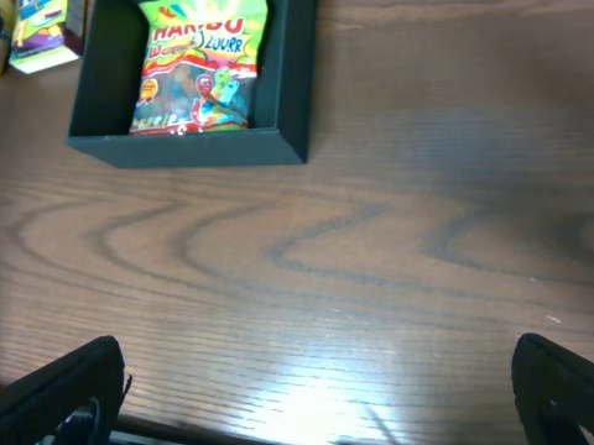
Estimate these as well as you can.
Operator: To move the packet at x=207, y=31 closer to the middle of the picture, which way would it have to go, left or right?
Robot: Right.
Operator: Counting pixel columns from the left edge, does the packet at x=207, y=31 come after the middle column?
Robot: No.
